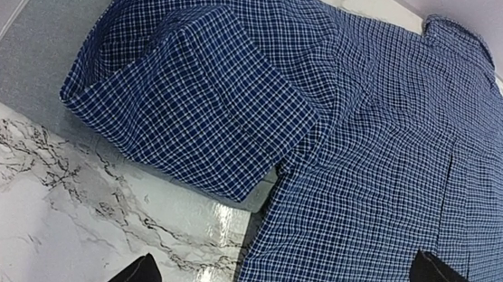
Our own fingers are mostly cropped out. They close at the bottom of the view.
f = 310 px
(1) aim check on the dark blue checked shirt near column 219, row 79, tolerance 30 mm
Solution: no
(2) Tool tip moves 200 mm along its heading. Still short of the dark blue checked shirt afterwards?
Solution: no
